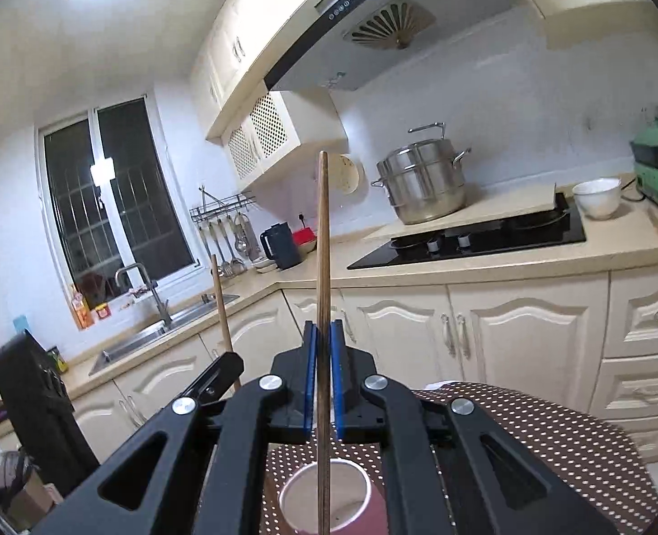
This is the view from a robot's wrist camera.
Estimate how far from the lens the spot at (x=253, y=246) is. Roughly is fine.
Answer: 176 centimetres
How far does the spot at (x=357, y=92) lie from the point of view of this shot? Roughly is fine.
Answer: 116 centimetres
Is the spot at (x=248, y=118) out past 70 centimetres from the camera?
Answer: Yes
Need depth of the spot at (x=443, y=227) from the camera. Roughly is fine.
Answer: 72 centimetres
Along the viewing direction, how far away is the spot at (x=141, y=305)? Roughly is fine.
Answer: 132 centimetres
